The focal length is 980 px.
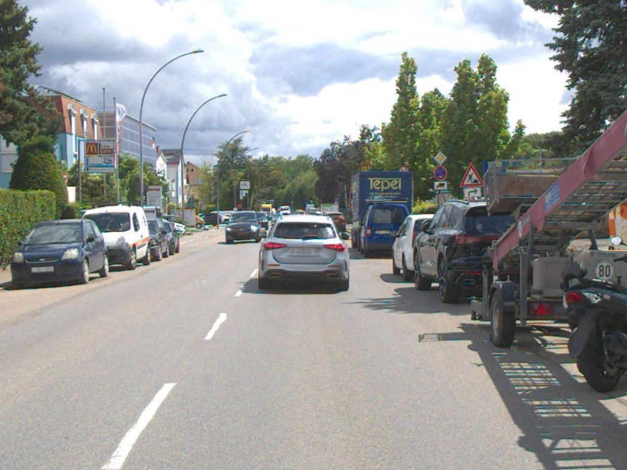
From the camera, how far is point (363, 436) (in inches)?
270

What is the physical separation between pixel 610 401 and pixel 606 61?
44.0 feet

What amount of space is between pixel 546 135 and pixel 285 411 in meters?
14.4

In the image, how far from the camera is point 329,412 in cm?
762

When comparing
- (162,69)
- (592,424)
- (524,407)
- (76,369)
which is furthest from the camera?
(162,69)

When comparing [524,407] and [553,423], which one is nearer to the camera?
[553,423]

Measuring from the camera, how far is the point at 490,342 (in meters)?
11.6

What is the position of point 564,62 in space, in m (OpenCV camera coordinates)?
(4.93, -3.24, 19.14)

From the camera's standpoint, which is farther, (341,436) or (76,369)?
(76,369)

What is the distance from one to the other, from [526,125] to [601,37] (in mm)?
32933

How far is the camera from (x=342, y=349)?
1117 cm

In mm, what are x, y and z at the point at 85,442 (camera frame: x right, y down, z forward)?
(-1576, 1361, 6784)

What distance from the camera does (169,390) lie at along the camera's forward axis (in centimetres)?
842

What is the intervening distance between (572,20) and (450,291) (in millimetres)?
5932

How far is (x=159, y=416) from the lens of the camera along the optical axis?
7466mm

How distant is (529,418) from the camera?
293 inches

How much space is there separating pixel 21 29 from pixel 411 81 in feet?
102

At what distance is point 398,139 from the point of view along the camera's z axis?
197 ft

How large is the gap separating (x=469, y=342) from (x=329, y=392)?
3588 mm

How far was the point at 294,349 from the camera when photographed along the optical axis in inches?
437

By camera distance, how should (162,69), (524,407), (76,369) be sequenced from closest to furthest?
1. (524,407)
2. (76,369)
3. (162,69)

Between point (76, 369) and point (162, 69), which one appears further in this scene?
point (162, 69)

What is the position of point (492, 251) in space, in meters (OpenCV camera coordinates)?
(2.56, 0.23, 14.01)
